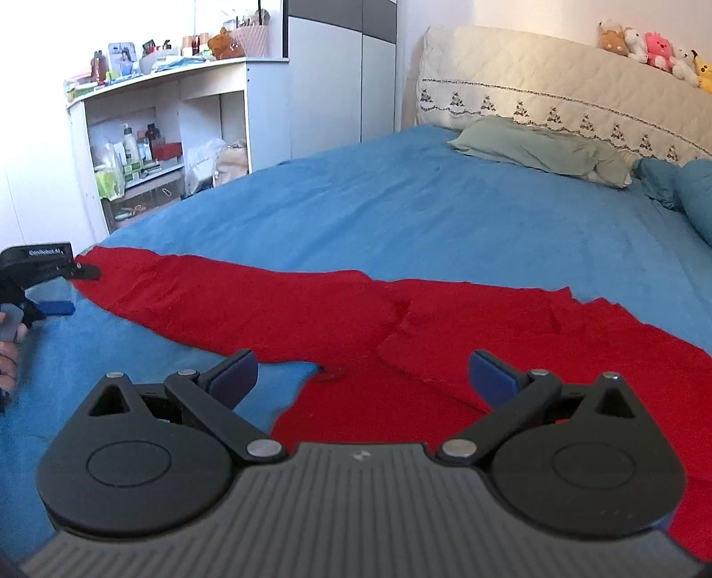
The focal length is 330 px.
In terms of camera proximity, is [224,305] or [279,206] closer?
[224,305]

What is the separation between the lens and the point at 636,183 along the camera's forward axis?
2.850 ft

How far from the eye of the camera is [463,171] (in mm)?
769

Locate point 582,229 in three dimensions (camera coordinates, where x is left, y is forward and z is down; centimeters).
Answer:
(-38.8, 48.2, -9.1)

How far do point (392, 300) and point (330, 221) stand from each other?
206mm

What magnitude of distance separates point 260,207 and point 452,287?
332mm

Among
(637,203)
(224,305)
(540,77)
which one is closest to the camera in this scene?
(224,305)

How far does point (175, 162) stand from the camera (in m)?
0.964

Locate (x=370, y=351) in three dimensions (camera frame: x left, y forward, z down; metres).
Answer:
(-0.008, 0.242, 0.052)

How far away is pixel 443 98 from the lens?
1290mm

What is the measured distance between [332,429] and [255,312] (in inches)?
5.34

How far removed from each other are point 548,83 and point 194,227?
141.5 centimetres

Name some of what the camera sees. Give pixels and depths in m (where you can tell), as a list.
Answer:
- red garment (356, 311): 0.282 m
- blue cushion (694, 196)
- quilted headboard (556, 89): 1.032 m
- blue bed sheet (445, 214): 0.506 m
- green pillow (543, 149): 0.884 m

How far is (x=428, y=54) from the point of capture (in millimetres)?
1266

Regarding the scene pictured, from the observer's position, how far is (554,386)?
7.7cm

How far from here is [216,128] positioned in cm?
104.0

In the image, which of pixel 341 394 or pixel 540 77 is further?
pixel 540 77

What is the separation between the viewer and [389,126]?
5.051 feet
